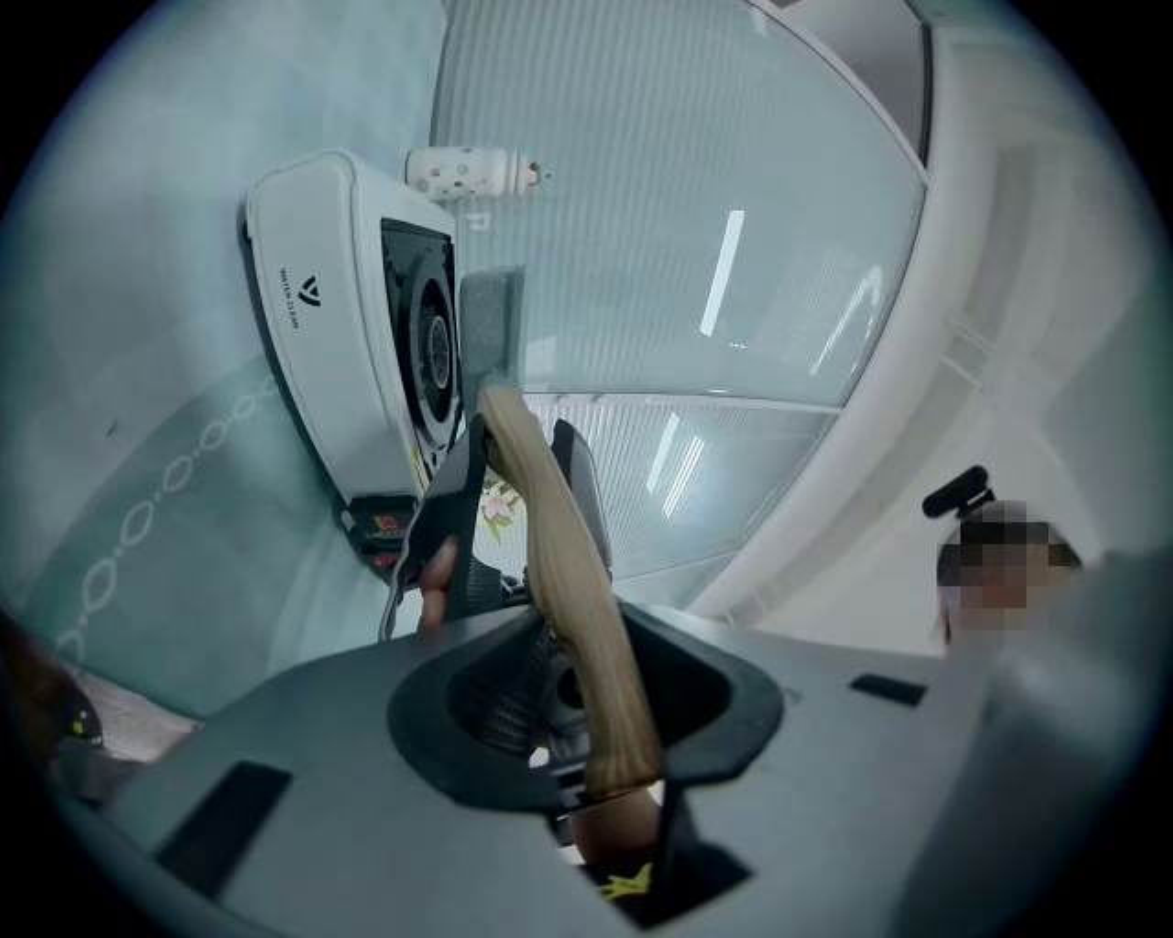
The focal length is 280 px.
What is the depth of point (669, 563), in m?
1.539
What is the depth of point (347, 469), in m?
0.148
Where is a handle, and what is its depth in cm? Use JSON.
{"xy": [569, 578], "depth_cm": 9.6}
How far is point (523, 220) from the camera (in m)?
0.415
